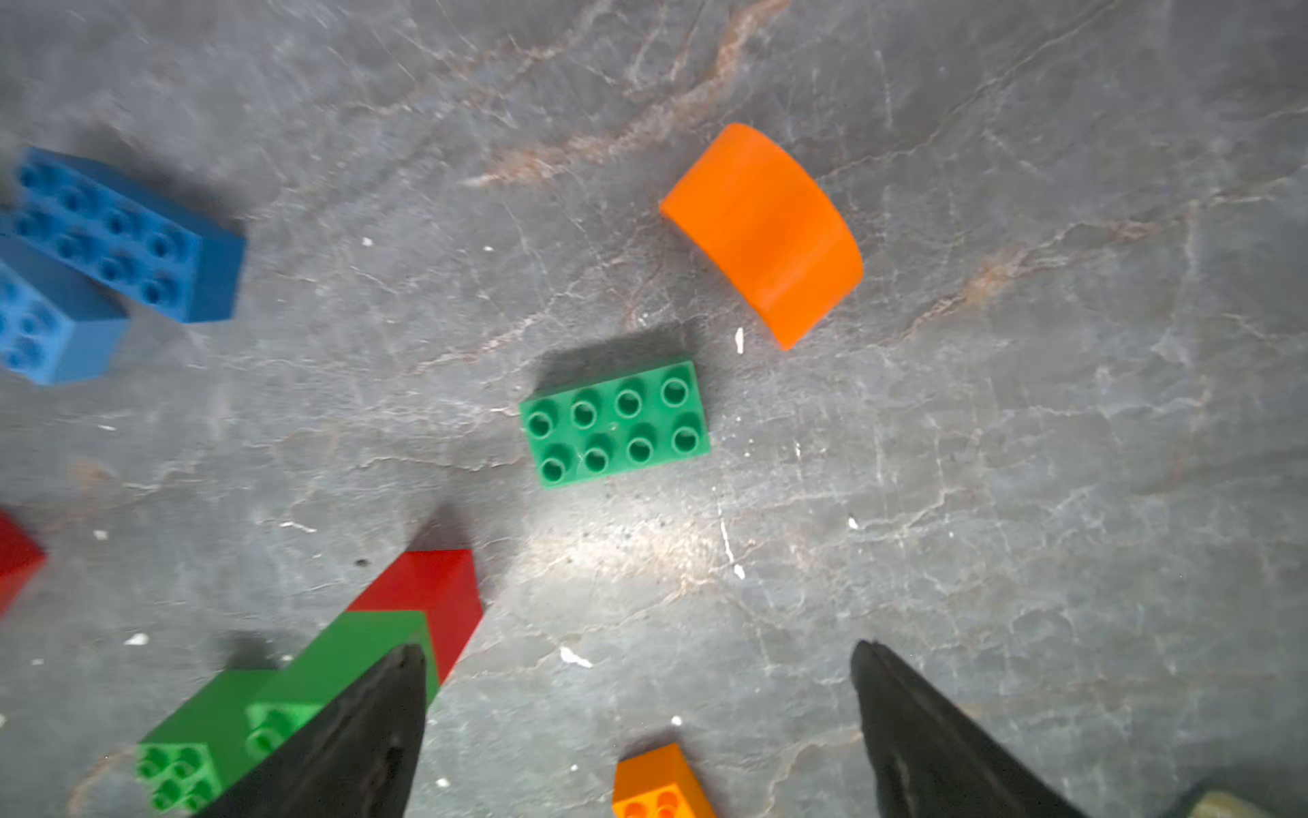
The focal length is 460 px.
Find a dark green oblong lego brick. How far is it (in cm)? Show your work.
Position in the image: (610, 427)
Edge pixels: (529, 447), (702, 405)
Size in the image = √((702 - 529)² + (447 - 405)²) = 178 px
Physical size ≈ 6.4 cm
Depth = focal length · physical size / size in the image = 460 · 6.4 / 178 = 16.5 cm
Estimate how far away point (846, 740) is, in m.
0.207
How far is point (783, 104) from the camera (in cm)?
15.1
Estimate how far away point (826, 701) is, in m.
0.203
